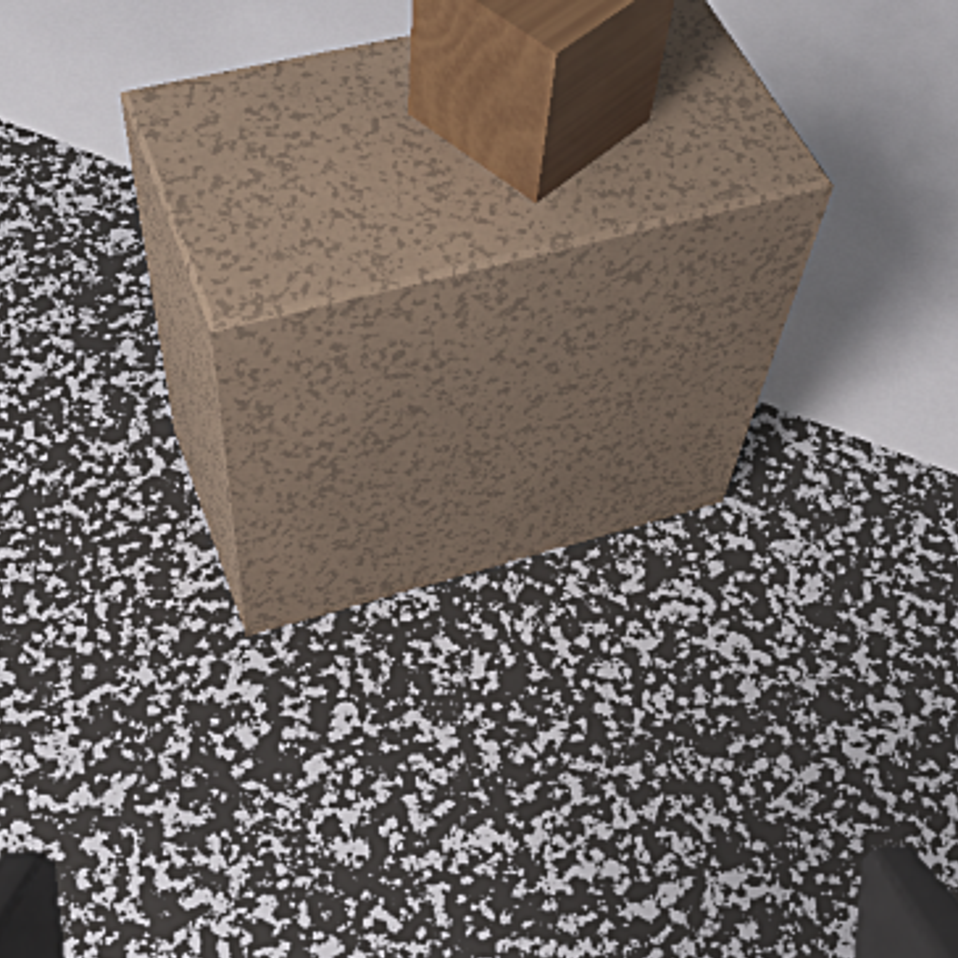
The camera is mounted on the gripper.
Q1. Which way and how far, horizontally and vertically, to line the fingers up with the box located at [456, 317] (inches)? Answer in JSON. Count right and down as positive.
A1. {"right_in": 0.0, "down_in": -1.4}

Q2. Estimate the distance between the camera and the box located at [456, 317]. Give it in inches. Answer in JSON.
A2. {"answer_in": 7.6}

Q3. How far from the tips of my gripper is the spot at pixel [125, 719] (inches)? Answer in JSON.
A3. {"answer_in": 4.9}

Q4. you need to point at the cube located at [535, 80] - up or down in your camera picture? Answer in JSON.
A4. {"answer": "up"}

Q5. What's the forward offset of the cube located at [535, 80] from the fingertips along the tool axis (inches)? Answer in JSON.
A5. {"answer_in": 3.3}

